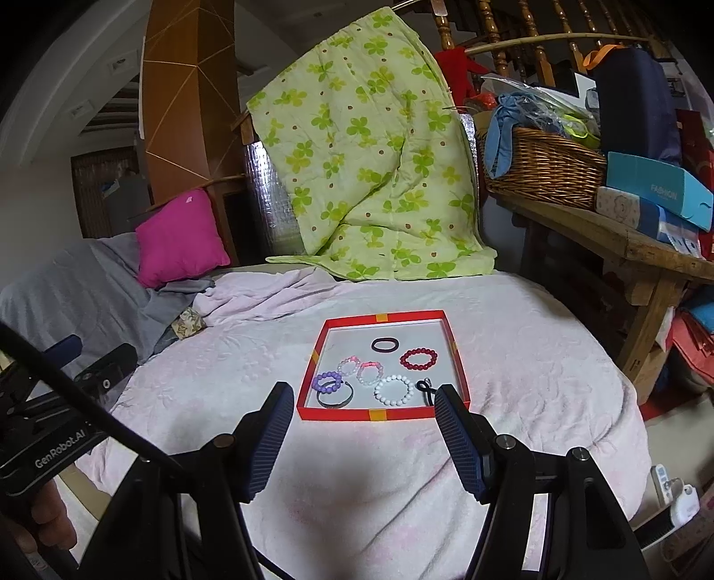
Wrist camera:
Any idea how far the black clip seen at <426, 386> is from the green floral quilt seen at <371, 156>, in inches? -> 34.6 in
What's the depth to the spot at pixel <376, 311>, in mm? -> 703 mm
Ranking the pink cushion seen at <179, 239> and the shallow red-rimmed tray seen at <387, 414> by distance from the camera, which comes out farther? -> The pink cushion
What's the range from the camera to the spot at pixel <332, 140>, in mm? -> 932 mm
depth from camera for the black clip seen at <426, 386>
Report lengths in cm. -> 43.4 cm
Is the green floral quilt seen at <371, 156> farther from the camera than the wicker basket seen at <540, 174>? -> Yes
